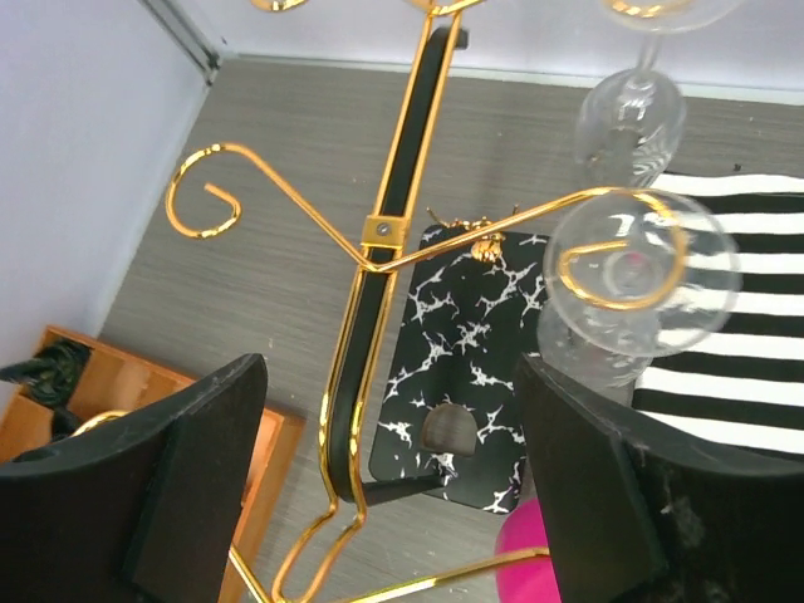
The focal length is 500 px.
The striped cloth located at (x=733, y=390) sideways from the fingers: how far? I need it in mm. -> From here, 287 millimetres to the right.
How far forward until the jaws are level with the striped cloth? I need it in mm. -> Still 129 millimetres.
